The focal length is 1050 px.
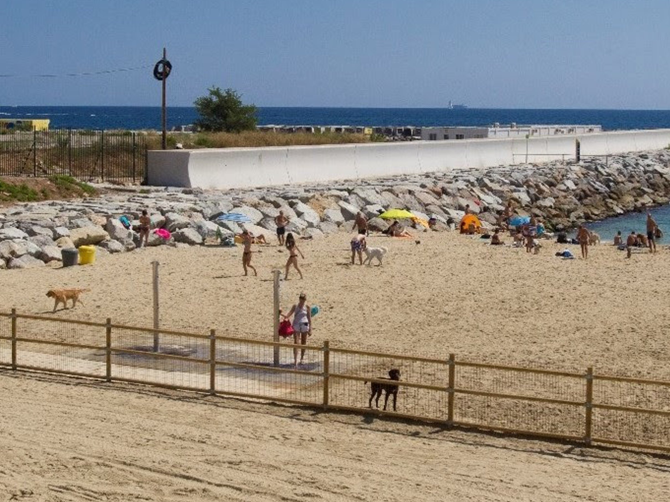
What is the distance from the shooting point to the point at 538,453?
12.3 m

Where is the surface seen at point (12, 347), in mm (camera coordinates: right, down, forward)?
(-4744, 1417, 15788)

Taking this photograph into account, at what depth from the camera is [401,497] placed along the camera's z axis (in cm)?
1080

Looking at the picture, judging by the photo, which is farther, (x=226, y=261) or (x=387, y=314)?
(x=226, y=261)

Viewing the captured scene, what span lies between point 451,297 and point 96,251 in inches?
386

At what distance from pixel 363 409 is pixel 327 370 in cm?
74

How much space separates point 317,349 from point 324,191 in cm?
2377

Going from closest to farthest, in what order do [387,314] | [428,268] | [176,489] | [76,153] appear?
[176,489] < [387,314] < [428,268] < [76,153]

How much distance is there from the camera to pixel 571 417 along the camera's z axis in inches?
538

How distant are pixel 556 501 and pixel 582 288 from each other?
44.0 feet

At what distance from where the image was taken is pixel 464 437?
12895mm

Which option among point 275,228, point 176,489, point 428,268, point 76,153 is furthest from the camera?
point 76,153

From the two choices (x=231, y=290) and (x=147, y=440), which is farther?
(x=231, y=290)

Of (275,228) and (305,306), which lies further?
(275,228)

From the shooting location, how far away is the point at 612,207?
48836mm

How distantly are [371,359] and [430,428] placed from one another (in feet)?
11.9

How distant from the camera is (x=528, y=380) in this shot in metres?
15.6

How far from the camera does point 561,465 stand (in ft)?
38.8

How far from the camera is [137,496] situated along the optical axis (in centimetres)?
1084

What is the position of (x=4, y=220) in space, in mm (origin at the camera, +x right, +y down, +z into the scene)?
(-8698, -820, 28050)

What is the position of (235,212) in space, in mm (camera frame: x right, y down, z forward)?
(-2699, -1047, 28808)

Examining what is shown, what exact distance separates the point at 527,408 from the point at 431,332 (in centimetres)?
500

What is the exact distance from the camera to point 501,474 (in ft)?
37.7
